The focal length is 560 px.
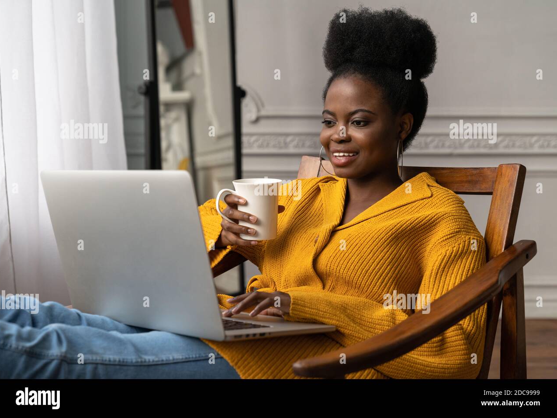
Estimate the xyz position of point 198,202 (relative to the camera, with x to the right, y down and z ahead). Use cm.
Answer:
(-37, -3, 263)

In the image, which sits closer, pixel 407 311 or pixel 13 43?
pixel 407 311

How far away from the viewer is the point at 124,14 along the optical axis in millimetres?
2571

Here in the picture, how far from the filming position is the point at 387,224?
1140 millimetres

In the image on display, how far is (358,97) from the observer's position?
3.94 feet

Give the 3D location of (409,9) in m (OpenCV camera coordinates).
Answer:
(0.58, -0.88, 2.47)

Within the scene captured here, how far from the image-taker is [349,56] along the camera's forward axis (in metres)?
1.27

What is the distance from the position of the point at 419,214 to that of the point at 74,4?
140 cm

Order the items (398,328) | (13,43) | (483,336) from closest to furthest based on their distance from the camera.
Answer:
(398,328)
(483,336)
(13,43)

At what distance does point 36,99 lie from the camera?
5.83 ft

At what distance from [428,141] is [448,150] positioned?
99 mm

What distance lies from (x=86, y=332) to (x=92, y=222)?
0.59 ft

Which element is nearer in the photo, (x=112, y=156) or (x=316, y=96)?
(x=112, y=156)

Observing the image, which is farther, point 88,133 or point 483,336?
point 88,133

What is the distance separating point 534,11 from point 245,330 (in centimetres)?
224

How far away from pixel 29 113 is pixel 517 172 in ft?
4.50

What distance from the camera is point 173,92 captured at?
8.66ft

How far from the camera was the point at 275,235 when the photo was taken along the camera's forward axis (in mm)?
1112

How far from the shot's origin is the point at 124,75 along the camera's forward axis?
2.59 metres

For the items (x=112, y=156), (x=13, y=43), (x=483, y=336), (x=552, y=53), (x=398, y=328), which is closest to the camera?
(x=398, y=328)

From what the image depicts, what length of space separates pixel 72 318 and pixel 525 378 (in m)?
0.85

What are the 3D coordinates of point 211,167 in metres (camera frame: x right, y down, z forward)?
(-0.32, -0.19, 2.61)

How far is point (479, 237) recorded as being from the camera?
3.58ft
